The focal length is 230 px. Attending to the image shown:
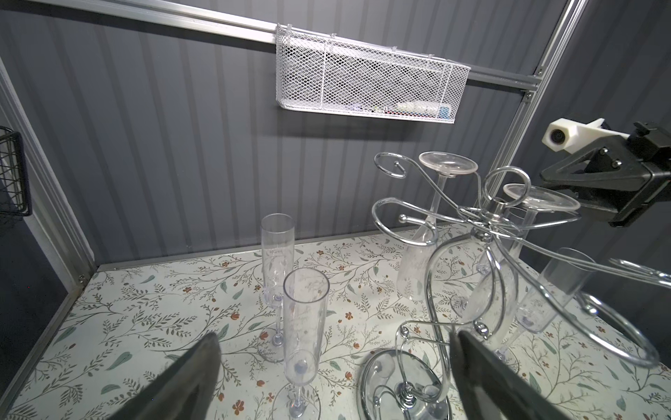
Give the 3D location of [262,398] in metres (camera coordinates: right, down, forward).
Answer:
(-0.113, 0.269, 0.359)

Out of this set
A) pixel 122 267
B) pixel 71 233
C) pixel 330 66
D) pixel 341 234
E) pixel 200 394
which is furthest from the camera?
pixel 341 234

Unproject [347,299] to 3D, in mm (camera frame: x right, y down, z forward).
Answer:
(27, 188, 531)

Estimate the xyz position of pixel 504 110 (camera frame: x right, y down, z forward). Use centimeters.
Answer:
(53.2, -29.5, 73.9)

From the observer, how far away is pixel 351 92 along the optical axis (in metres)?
0.436

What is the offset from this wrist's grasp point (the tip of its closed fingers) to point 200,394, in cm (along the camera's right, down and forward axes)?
(-4.7, 1.0, -1.2)

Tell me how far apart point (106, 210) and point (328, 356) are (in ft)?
1.783

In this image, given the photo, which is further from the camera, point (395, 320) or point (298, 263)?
point (298, 263)

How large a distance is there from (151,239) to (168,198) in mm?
117

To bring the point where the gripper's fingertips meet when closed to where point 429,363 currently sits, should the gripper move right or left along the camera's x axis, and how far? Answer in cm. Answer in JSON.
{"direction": "right", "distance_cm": 17.5}

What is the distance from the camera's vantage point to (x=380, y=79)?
0.455 m

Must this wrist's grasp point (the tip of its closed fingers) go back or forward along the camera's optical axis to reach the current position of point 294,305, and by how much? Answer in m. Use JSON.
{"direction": "forward", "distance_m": 0.133}

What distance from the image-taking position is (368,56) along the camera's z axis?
42.2 centimetres

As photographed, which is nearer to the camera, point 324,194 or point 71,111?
point 71,111

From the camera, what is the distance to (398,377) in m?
0.398

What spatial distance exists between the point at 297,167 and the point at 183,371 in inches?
21.65

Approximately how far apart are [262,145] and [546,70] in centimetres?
83.5

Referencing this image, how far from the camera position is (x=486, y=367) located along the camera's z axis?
7.1cm

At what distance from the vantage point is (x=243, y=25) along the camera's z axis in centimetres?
41.7

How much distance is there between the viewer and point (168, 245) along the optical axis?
23.15 inches

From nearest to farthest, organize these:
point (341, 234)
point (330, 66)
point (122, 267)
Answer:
point (330, 66) → point (122, 267) → point (341, 234)

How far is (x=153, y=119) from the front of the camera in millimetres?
453

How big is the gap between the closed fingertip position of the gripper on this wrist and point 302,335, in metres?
0.173

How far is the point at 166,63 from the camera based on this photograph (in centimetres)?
42.0

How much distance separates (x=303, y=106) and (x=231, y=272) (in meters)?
0.388

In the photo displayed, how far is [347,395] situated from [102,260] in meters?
0.615

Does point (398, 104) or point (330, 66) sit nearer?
point (330, 66)
